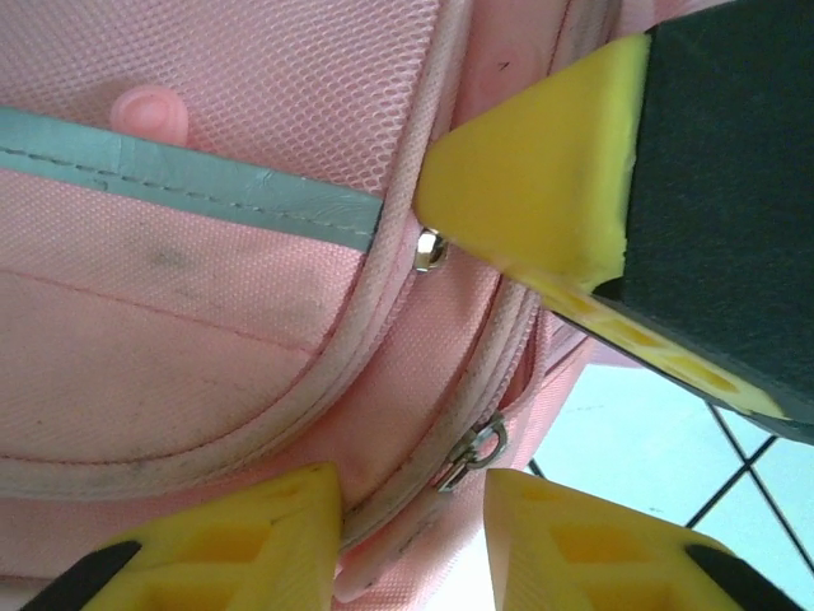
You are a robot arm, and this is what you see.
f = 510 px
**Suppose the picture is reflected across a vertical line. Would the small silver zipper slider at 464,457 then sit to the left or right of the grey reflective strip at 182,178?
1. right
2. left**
2

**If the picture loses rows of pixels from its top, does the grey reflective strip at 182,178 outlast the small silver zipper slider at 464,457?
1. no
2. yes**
1

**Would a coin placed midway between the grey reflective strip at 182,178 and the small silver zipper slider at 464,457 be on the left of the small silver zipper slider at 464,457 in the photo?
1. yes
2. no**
1

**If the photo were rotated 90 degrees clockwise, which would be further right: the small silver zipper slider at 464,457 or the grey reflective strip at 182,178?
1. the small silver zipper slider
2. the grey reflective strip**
2

